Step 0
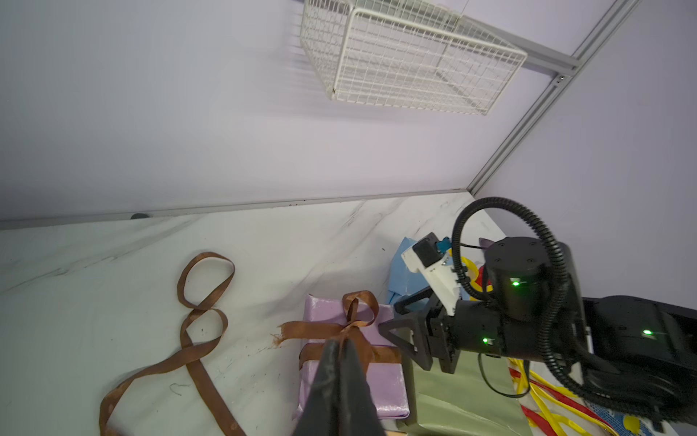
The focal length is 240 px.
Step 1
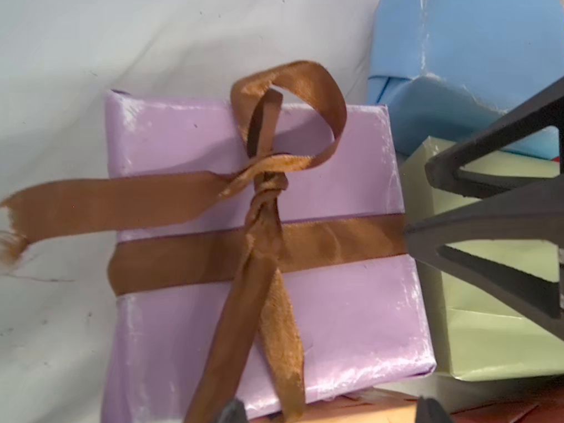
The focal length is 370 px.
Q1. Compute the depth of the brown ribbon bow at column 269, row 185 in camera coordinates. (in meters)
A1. Maybe 0.155 metres.

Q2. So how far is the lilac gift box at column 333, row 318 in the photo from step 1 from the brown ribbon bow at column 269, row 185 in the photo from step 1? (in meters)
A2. I get 0.062 metres.

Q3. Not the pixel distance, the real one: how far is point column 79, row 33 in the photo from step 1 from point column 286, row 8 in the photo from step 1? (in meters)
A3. Approximately 0.147 metres.

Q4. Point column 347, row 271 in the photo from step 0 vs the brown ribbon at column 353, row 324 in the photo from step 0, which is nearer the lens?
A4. The brown ribbon at column 353, row 324 in the photo from step 0, I think.

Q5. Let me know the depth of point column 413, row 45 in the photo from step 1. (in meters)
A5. Estimated at 0.225 metres.

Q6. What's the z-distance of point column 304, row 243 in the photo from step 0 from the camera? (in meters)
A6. Maybe 0.517 metres.

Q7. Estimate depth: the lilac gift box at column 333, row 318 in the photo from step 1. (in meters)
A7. The camera is 0.166 metres from the lilac gift box at column 333, row 318 in the photo from step 1.

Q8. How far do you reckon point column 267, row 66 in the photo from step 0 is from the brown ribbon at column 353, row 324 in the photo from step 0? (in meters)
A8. About 0.382 metres.

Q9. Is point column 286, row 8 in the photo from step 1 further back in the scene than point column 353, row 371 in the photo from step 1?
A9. yes

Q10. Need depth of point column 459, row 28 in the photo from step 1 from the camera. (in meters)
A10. It's roughly 0.230 metres from the lens.

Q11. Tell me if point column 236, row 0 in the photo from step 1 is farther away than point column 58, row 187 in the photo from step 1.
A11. yes

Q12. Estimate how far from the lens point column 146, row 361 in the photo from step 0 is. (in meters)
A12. Estimated at 0.326 metres.

